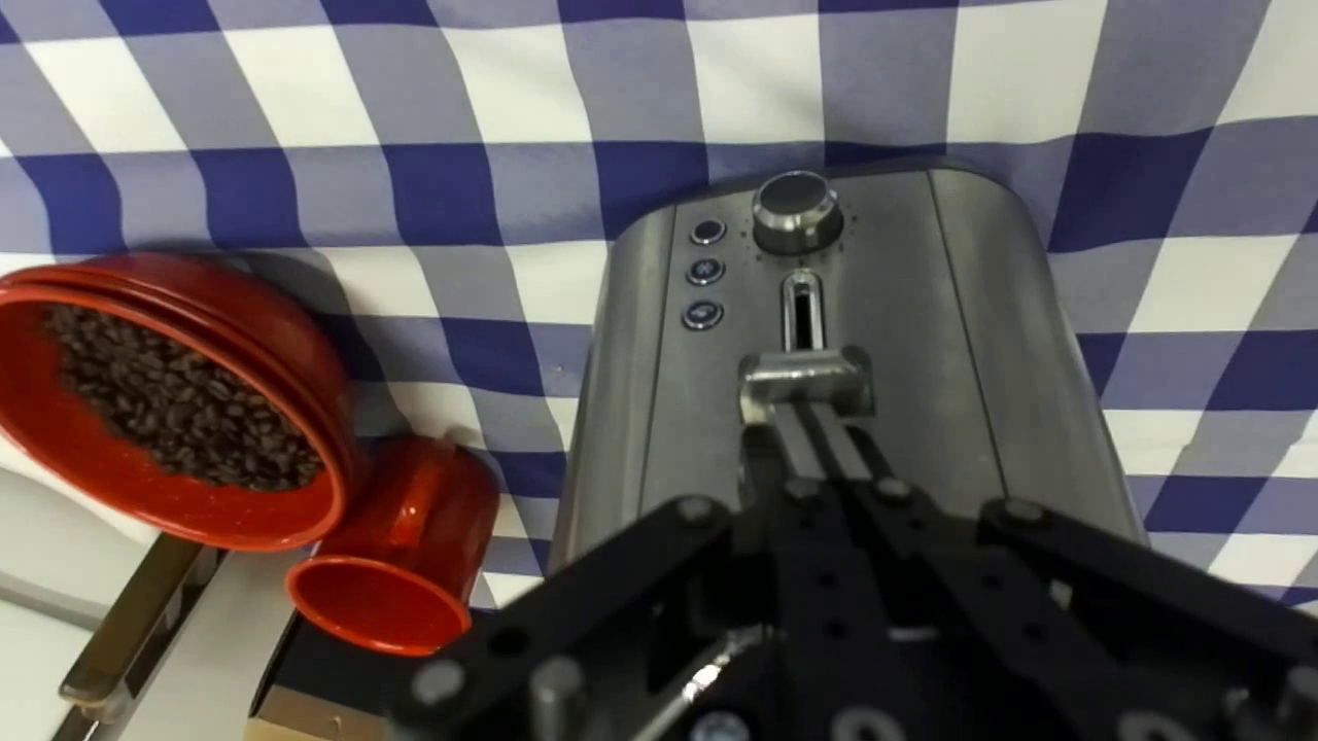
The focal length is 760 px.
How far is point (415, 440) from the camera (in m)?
0.39
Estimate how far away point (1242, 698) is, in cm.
9.7
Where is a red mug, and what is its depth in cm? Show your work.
Pixel: (363, 588)
Opposite edges: (348, 641), (479, 462)
Apparent size = sqrt((479 - 348)^2 + (641 - 462)^2) = 222 px
True size: about 11.5 cm
Depth = focal length * true size / apparent size = 760 * 11.5 / 222 = 39.4 cm
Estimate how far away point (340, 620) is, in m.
0.39
